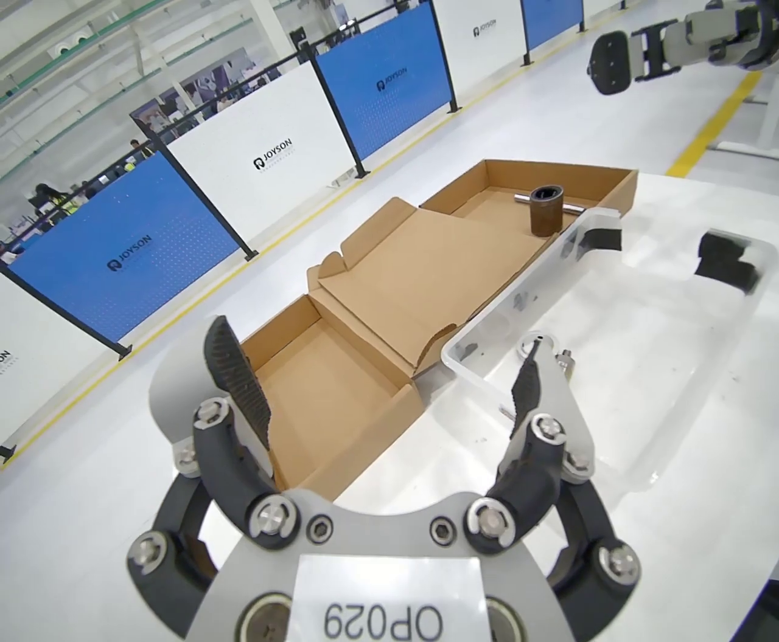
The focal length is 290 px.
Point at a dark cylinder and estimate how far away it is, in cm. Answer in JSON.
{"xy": [544, 199], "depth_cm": 46.4}
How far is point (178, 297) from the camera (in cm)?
277.2
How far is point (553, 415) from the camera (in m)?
0.089
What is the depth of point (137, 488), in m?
1.443
